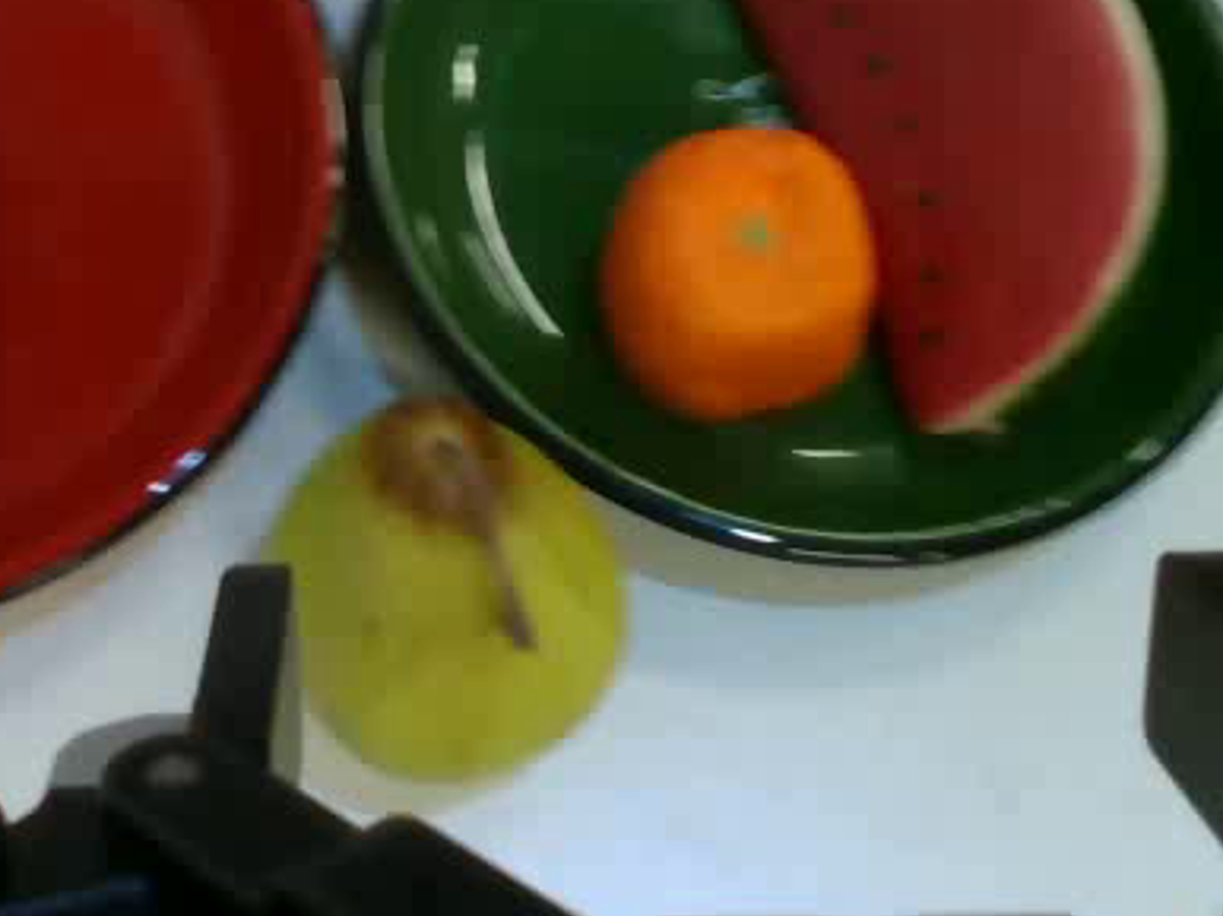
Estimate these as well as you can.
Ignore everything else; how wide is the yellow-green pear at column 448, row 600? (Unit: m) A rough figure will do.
Looks like 0.07 metres.

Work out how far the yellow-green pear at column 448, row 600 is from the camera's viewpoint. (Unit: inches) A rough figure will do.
Around 14 inches.

